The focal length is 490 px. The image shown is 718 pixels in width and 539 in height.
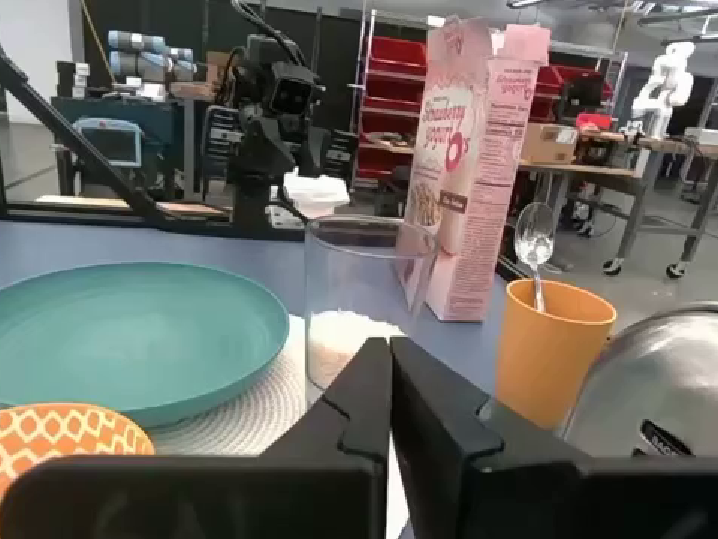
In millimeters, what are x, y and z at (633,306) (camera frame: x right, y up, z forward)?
(1689, -227, 3027)

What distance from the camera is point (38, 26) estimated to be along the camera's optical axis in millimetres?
4193

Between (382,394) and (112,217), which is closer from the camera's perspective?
(382,394)

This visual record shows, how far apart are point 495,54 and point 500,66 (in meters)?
0.011

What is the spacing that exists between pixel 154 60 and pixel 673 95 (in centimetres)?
330.8

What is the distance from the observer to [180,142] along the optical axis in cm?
286.7

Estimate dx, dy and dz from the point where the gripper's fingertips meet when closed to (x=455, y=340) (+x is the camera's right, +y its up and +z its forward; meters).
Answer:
(0.097, -0.057, 0.407)

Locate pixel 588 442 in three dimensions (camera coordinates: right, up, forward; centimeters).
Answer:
(9.0, -6.8, 19.2)

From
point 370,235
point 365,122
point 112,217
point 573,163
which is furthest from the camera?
point 365,122

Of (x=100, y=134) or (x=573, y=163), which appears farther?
(x=573, y=163)

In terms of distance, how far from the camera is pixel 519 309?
1.152 feet

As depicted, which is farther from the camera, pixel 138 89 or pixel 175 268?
pixel 138 89

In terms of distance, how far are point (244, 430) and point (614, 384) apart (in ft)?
0.776

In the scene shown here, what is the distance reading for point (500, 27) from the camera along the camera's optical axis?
0.442 m

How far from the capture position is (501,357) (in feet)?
1.259

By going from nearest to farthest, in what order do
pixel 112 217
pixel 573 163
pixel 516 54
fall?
pixel 516 54 < pixel 112 217 < pixel 573 163

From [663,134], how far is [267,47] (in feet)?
11.766

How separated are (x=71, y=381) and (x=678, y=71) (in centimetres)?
392.8

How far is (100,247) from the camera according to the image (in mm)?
606

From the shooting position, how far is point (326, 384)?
0.311 m

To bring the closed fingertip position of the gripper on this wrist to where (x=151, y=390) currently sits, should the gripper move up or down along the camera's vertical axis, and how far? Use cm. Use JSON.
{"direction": "down", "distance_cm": 7.1}

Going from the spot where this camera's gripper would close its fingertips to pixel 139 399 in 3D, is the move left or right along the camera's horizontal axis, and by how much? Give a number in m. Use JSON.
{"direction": "left", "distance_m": 0.164}

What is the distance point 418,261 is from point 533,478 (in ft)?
0.779

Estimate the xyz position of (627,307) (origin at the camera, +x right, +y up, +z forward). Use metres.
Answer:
(1.630, -0.233, 2.986)

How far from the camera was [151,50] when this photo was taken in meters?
2.707

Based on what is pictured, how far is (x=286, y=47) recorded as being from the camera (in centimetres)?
57.1

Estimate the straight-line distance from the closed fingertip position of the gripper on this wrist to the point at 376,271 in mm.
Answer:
160
